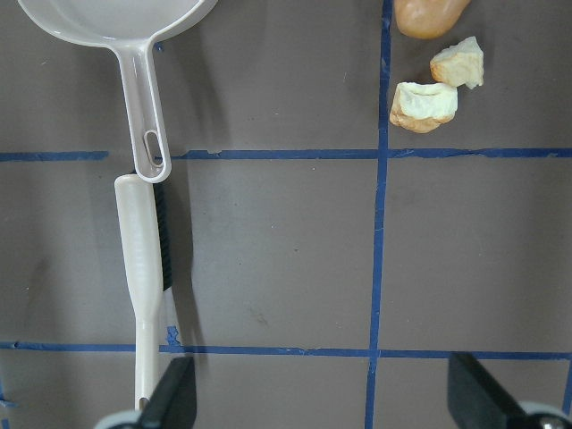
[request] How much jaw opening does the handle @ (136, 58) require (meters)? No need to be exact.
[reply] 0.03
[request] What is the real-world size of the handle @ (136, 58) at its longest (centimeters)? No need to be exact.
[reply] 12
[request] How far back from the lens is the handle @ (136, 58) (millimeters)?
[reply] 364
